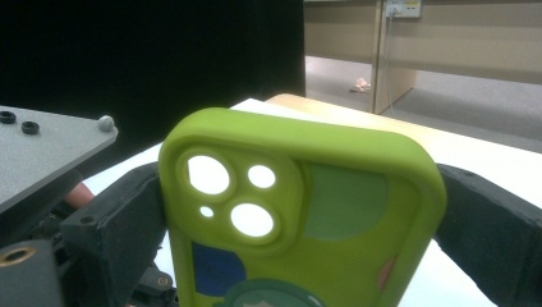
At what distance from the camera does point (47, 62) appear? Estimated at 75.3 cm.
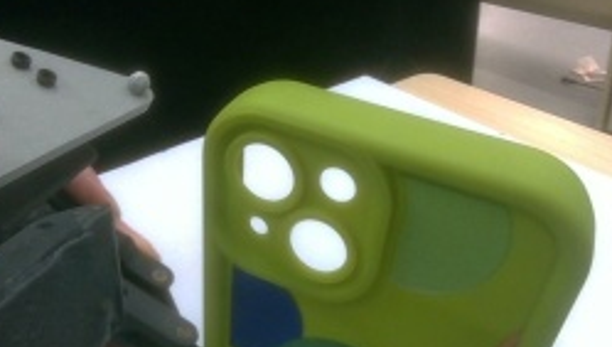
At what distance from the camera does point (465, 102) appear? Estimated at 57.7 cm.
